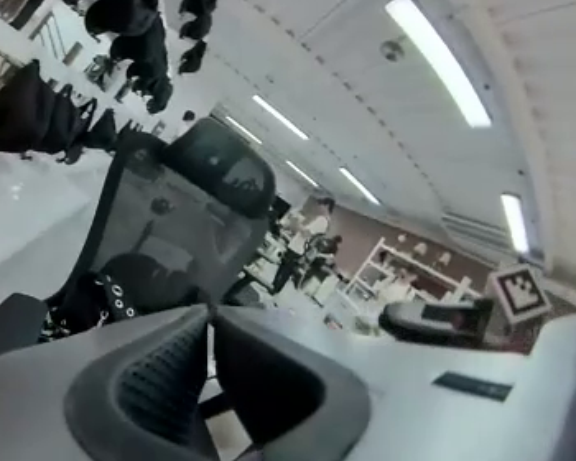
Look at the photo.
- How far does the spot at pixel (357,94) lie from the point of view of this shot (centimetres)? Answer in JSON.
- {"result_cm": 311}
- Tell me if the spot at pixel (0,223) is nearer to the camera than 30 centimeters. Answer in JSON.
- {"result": false}
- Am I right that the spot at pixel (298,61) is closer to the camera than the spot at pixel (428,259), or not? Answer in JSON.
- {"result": true}
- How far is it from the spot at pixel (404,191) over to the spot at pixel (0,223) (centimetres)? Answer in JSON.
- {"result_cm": 572}
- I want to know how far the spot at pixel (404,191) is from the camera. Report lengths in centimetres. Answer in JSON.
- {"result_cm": 498}
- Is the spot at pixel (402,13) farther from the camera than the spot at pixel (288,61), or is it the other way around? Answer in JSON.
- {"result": "spot at pixel (288,61)"}
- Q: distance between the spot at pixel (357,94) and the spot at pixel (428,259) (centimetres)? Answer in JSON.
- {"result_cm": 328}
